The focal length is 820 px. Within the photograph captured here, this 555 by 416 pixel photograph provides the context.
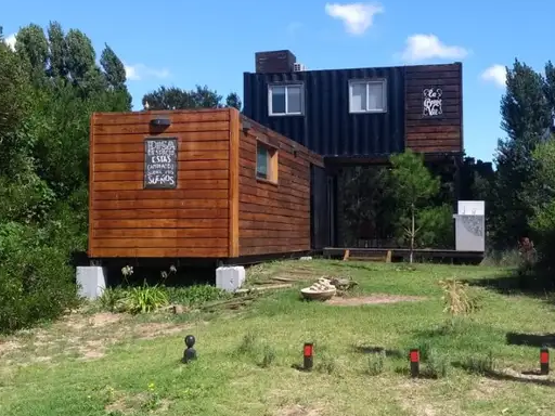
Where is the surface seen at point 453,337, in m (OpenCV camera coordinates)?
(1.87, 1.37, 8.68)

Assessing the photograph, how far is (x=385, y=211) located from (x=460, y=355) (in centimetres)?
1723

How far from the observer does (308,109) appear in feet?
79.6

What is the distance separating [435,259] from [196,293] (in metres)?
9.46

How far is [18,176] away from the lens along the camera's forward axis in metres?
13.9

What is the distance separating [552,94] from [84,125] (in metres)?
20.3

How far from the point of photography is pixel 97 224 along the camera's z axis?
48.3 ft

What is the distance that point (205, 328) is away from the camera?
1070 cm

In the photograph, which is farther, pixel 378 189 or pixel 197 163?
pixel 378 189

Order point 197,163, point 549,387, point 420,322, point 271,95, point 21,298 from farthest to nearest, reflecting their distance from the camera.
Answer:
point 271,95, point 197,163, point 21,298, point 420,322, point 549,387

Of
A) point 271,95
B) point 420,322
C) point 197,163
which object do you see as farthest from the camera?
point 271,95

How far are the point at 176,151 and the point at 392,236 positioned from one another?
11355 mm

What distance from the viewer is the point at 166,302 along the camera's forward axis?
13146mm

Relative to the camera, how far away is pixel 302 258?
65.1ft

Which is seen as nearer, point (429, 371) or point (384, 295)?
point (429, 371)

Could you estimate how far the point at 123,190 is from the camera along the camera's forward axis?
48.1ft

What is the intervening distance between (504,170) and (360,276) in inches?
582

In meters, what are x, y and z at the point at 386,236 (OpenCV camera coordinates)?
(3.36, 0.88, 25.18)

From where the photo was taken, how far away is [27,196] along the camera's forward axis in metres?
13.1

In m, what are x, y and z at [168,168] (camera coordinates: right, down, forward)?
(-1.92, -0.70, 14.43)

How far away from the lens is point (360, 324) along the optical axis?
9.81m

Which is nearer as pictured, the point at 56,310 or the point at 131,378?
the point at 131,378

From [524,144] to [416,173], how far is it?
8.51 meters
